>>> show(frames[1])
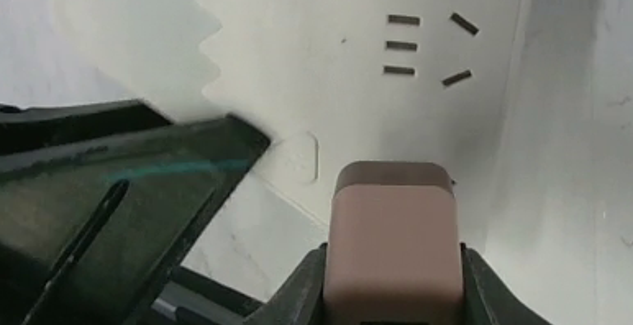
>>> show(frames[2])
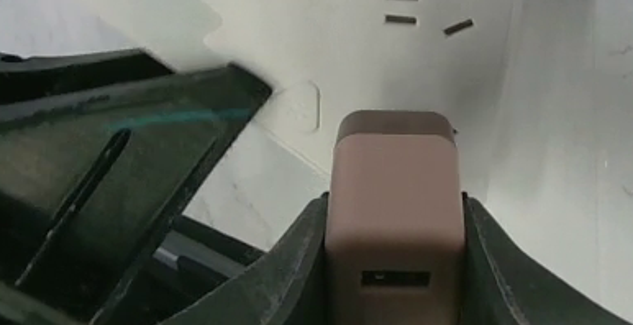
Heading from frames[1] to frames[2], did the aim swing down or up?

down

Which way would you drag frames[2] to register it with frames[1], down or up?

down

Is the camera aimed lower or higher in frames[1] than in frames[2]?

higher

